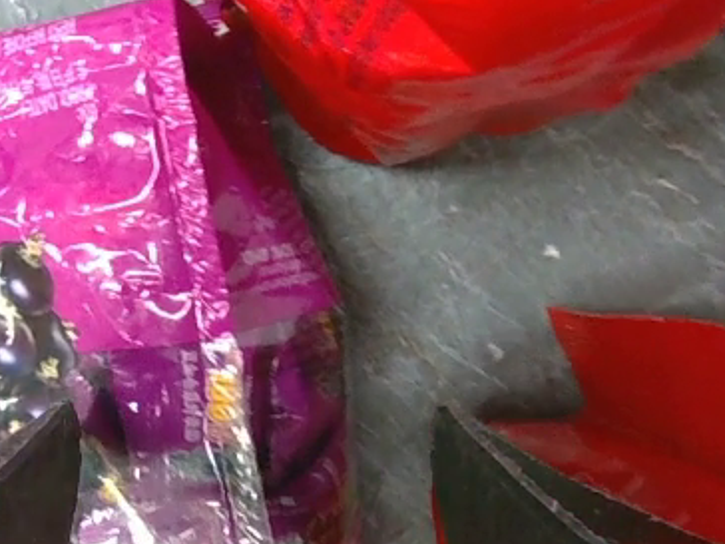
Q1. How far off is point (305, 443) from whoever took this picture? A rough figure will do.
A1. Approx. 15 cm.

Q2. Work out whether point (148, 156) or point (560, 198) is the more distant one.
A2. Point (560, 198).

Q3. Checking: how far is point (38, 365) from my camera right now? A rough figure will do.
A3. Approx. 14 cm.

Q4. Give me the direct distance from point (305, 443) to point (600, 44). A rough figure will do.
A4. Approx. 10 cm.

Q5. What's the range from the camera to point (718, 148)? A rough figure will do.
A5. Approx. 18 cm.

Q6. Depth estimate for point (600, 44), please. A rough figure will do.
A6. Approx. 7 cm.

